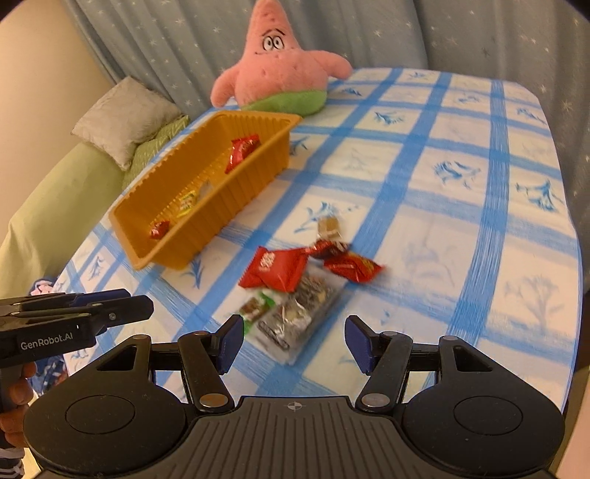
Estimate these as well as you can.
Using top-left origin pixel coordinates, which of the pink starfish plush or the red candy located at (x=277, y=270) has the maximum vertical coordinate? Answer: the red candy
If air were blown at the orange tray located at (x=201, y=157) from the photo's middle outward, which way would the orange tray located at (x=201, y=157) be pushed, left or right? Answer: left
